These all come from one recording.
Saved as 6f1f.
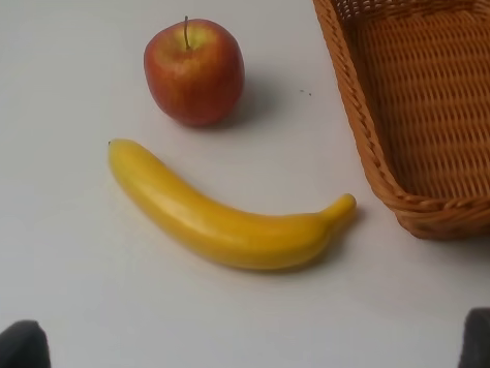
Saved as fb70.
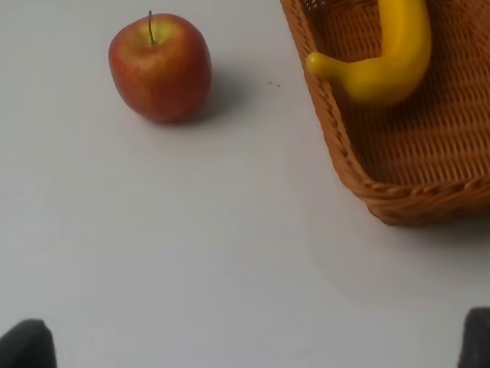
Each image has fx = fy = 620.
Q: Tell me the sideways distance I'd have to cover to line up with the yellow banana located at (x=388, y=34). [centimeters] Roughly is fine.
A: For the yellow banana located at (x=388, y=34): 12 cm right.
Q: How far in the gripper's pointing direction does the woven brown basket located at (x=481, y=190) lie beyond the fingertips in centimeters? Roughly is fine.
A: That'd be 24 cm.
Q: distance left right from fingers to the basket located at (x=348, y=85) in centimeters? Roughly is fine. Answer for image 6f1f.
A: 8 cm right, more or less.
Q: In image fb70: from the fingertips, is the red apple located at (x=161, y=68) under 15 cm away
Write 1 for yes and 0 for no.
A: 0
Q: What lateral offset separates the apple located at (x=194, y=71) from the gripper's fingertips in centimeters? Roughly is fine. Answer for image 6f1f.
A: Best guess: 3 cm left.
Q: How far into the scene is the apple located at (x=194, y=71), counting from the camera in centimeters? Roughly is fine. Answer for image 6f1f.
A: Approximately 47 cm.
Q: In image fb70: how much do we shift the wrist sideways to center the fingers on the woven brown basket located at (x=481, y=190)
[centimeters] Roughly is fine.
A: 14 cm right, more or less.
